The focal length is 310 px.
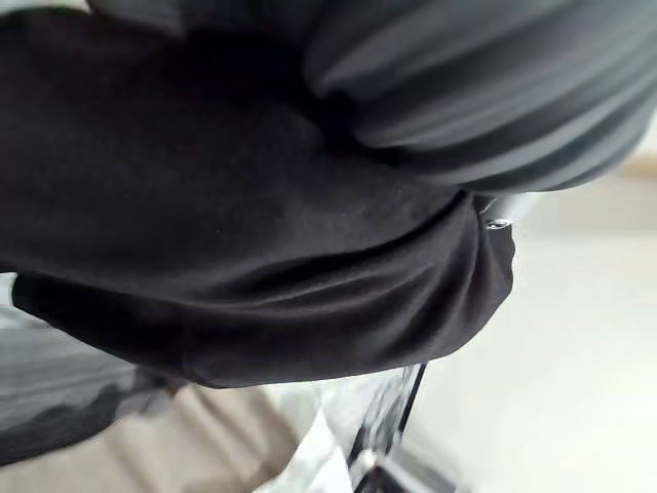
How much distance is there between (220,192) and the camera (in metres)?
0.069

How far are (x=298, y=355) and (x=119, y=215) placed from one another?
0.200ft

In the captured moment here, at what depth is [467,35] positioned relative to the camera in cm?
4.8

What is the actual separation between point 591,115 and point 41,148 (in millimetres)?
113

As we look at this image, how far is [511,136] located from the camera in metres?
0.060

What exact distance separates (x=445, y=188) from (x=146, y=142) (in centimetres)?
7.0

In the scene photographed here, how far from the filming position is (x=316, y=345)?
3.76 inches

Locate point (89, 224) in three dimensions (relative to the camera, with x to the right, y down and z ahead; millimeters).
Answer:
(-58, -7, 73)

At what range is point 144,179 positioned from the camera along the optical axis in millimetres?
69

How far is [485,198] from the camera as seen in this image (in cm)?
9.1

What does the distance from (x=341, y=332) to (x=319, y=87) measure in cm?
6.5

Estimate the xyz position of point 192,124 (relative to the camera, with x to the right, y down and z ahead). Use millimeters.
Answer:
(-31, -28, 67)

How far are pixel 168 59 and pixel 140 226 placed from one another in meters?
0.037

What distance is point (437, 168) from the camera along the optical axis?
69mm

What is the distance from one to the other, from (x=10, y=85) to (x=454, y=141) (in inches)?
3.55

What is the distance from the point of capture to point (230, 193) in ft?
0.226

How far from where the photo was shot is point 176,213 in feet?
0.235

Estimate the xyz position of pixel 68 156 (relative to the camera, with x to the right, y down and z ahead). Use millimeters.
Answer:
(-58, -22, 67)
